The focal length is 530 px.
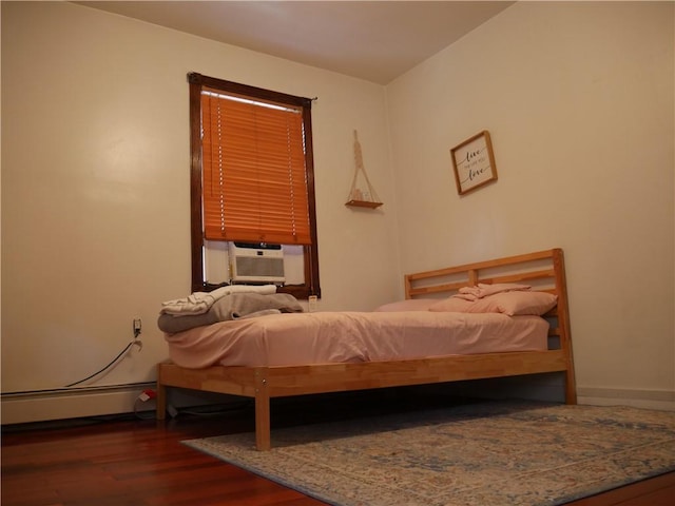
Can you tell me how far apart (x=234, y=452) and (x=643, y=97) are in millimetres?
2656

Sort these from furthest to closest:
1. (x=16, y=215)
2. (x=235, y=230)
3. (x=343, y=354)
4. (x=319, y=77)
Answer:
(x=319, y=77), (x=235, y=230), (x=16, y=215), (x=343, y=354)

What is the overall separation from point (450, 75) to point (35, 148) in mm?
2897

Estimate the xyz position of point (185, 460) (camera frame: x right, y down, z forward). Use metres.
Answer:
(-0.56, 0.76, 1.95)

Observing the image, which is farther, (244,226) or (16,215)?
(244,226)

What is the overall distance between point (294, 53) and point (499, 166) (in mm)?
1776

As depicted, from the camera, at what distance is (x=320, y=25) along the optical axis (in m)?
3.70

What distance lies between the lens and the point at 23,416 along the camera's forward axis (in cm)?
289

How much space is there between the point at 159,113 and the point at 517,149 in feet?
7.86

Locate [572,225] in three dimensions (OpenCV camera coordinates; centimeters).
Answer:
(138, -16, 312)

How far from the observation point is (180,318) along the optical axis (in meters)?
2.65

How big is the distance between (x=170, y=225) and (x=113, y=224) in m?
0.35

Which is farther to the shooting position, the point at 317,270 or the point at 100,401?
the point at 317,270

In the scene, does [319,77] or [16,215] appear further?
[319,77]

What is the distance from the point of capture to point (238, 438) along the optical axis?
2.32 m

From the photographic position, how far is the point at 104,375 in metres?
3.14

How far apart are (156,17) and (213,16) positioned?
39 centimetres

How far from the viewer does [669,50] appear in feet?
8.82

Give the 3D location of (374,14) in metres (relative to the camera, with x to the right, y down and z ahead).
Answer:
(0.25, -1.61, 3.59)

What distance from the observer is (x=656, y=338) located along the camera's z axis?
2693 mm

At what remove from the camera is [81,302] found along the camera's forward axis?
123 inches

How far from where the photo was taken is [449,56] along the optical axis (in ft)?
13.4

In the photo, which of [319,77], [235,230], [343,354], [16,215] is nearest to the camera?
[343,354]
